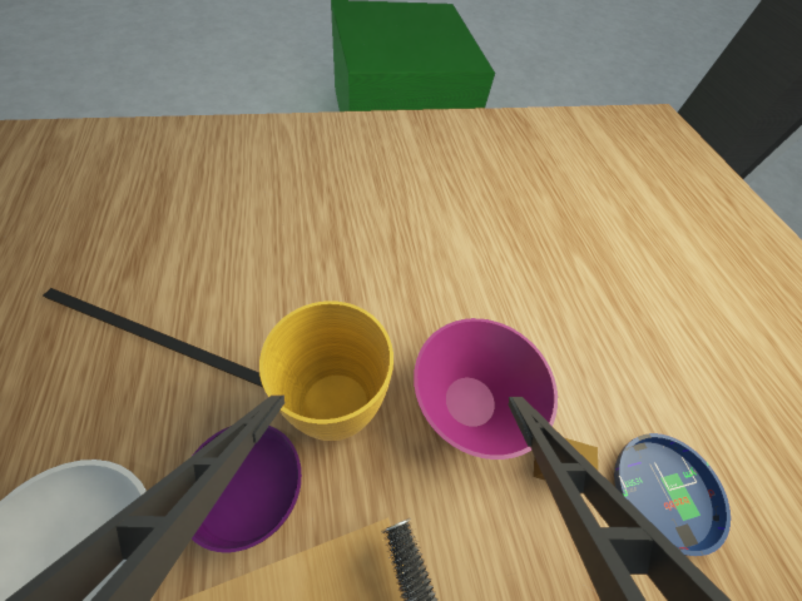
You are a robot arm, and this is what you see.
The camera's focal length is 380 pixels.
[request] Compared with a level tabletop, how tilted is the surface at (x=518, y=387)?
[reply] Approx. 57 degrees.
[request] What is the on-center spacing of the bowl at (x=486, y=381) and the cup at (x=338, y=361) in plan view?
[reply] Approx. 10 cm.
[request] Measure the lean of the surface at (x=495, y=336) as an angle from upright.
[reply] Approx. 32 degrees.
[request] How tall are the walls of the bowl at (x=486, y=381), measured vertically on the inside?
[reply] Approx. 4 cm.
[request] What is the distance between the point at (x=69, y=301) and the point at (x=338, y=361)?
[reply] Approx. 23 cm.
